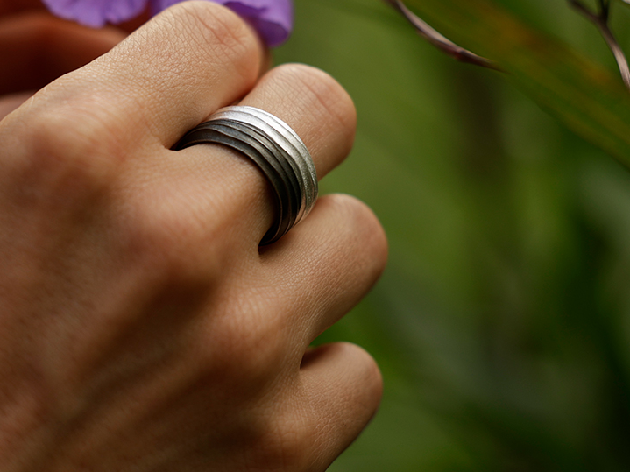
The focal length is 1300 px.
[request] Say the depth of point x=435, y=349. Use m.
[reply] Maybe 0.269 meters.
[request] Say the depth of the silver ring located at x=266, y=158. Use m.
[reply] Maybe 0.187 meters.
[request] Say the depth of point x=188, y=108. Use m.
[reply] Maybe 0.191 meters.
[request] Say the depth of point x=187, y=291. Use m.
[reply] Maybe 0.177 meters.
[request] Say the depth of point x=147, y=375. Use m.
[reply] Maybe 0.179 meters.
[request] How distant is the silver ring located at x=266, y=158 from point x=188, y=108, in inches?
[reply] ~0.6 inches
